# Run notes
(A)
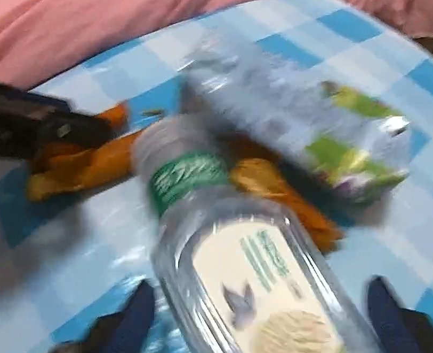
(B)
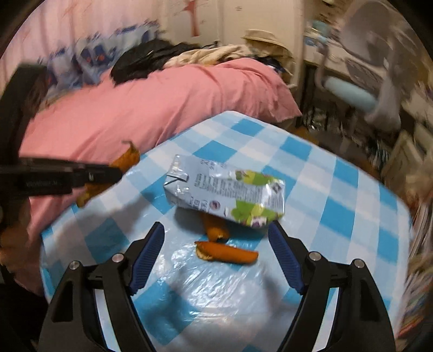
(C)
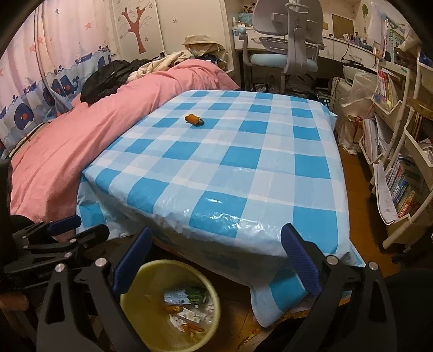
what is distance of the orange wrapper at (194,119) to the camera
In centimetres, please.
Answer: 35.8
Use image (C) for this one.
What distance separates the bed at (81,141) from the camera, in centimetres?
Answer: 30.0
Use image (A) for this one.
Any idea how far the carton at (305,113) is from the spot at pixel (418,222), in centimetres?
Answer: 10.0
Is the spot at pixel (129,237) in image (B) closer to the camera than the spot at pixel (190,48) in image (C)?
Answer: Yes
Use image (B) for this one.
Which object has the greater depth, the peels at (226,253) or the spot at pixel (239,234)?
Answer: spot at pixel (239,234)
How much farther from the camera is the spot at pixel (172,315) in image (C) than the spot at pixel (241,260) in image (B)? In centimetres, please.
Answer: 22.8
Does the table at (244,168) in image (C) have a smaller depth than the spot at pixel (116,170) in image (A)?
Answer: No
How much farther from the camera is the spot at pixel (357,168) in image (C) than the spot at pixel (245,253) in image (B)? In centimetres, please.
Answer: 60.1
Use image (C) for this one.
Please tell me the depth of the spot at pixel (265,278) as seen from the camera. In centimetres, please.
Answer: 20.9
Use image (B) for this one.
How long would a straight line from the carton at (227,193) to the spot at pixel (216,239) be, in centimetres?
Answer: 5.2
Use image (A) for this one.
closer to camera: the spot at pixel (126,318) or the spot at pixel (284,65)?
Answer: spot at pixel (126,318)
